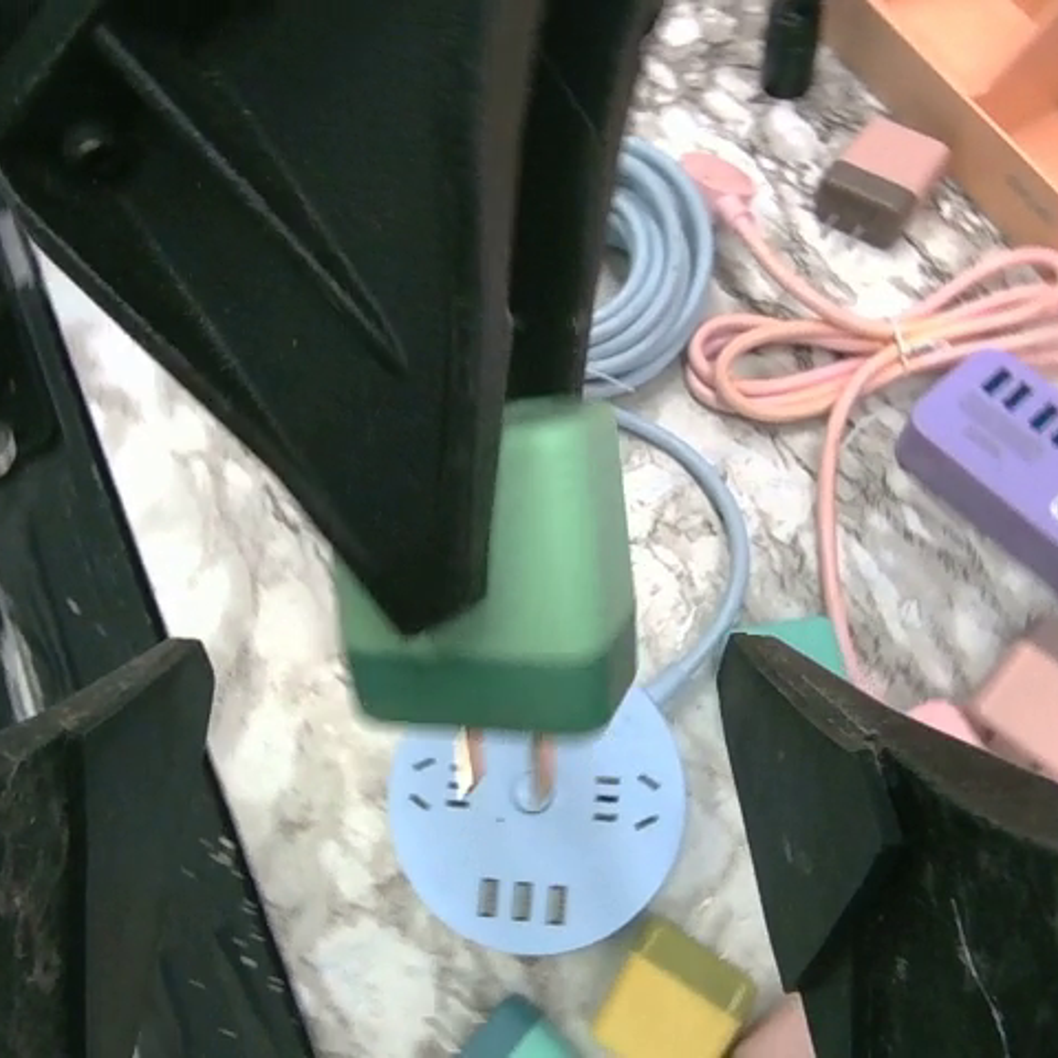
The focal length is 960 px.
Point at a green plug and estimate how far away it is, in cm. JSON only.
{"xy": [521, 666], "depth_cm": 13.0}
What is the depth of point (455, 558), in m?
0.121
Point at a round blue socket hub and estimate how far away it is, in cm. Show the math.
Location: (534, 876)
Edge pixels: (396, 858), (685, 806)
Span in the image = √((685 − 396)² + (858 − 806)²) = 294 px
True span ≈ 10.4 cm
Depth = focal length × true span ÷ span in the image = 960 × 10.4 ÷ 294 = 34.0 cm
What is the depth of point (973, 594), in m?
0.367
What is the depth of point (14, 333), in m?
0.489
